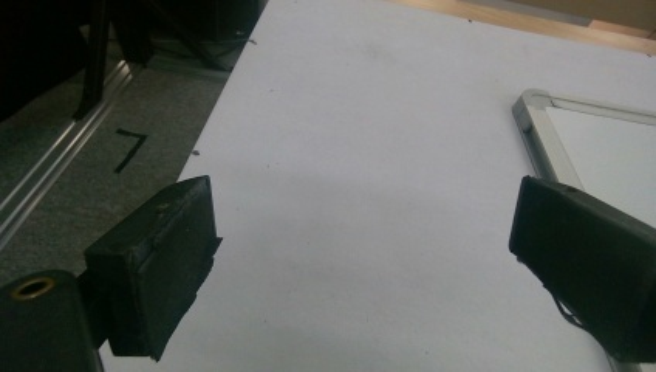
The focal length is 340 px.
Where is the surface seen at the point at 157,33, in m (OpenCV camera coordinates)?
(-0.602, -0.537, 1.173)

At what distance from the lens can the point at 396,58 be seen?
0.289 metres

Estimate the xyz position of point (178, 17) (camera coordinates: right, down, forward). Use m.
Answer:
(-0.512, -0.576, 1.141)

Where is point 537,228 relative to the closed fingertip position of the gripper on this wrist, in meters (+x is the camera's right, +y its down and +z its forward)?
(0.045, 0.009, -0.024)

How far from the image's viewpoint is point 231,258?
0.153 meters

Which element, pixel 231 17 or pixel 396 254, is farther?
pixel 231 17

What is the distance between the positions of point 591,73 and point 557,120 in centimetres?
12.6

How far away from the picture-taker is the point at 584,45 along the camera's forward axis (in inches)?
14.52

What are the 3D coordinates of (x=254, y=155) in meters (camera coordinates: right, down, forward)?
(-0.042, -0.018, 0.193)

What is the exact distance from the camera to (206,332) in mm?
132

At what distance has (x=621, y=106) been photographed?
27.0 centimetres

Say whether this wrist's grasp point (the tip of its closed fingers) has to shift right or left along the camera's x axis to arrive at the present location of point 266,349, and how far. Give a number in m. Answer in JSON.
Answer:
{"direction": "left", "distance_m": 0.034}

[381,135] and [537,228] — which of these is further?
[381,135]

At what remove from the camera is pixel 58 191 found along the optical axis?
32.88 inches

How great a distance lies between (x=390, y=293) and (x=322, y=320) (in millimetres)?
34

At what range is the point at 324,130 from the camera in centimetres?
21.6

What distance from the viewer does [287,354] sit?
13.2 cm

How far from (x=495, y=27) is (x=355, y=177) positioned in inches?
11.36

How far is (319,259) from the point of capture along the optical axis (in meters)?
0.159

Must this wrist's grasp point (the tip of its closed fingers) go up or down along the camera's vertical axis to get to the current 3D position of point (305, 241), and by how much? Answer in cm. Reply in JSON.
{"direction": "down", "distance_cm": 2.5}

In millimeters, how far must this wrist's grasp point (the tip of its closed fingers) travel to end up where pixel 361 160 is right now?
95

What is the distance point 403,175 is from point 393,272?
6.4 centimetres

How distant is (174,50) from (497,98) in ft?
4.252

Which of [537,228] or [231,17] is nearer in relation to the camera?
[537,228]

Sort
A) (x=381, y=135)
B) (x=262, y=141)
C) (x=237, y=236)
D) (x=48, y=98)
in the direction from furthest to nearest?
1. (x=48, y=98)
2. (x=381, y=135)
3. (x=262, y=141)
4. (x=237, y=236)

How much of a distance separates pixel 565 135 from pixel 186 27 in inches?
49.27

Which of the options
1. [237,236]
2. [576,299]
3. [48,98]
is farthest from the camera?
[48,98]
